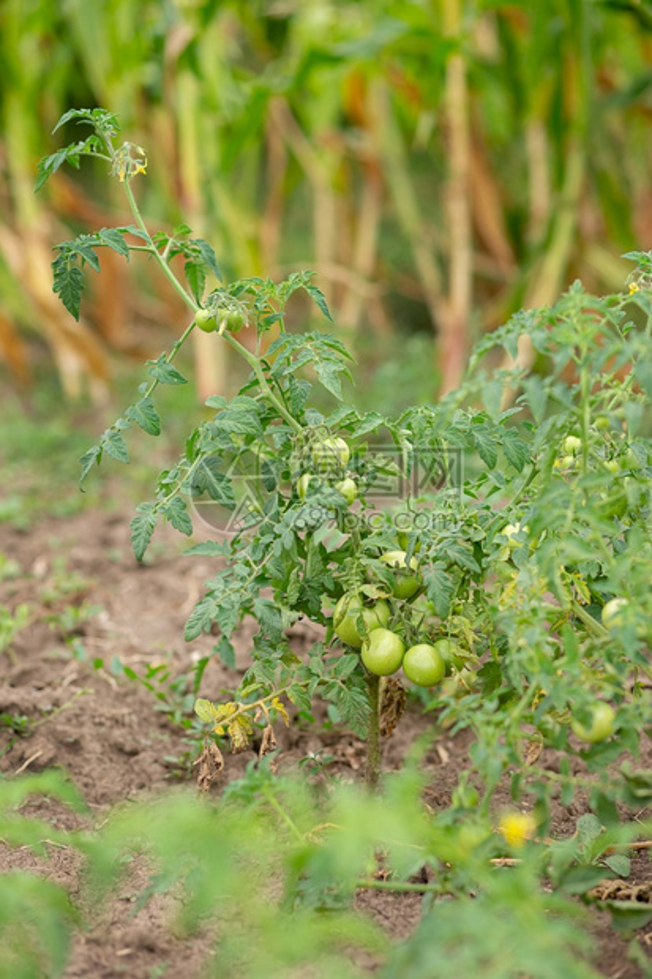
Prompt: Could you check which is nearer to the camera, the surface at (108, 684) or the tomato stem at (373, 733)?
(A) the tomato stem at (373, 733)
(B) the surface at (108, 684)
Response: A

Prompt: Tell me the distance from the camera to the serrated leaf at (68, 285).
(A) 10.5 feet
(B) 2.3 feet
(C) 22.3 feet
(D) 5.0 feet
Response: D

Prompt: Can you tell how far the surface at (127, 733) is from the camera?
(A) 6.2 feet
(B) 18.8 feet
(C) 9.0 feet
(D) 13.0 feet
Response: A

Prompt: what is distance of the surface at (385, 711) to the camera
(A) 5.4 feet
(B) 12.8 feet
(C) 8.3 feet
(D) 19.7 feet
Response: A

Prompt: Between the serrated leaf at (68, 285) and the tomato stem at (373, 733), how far is it?
(A) 9.2 feet
(B) 3.1 feet
(C) 5.3 feet
(D) 1.8 feet
Response: D

Prompt: Could you estimate how far the surface at (648, 272) is from the camera?
(A) 5.0 feet
(B) 17.3 feet
(C) 7.6 feet
(D) 11.5 feet
Response: A

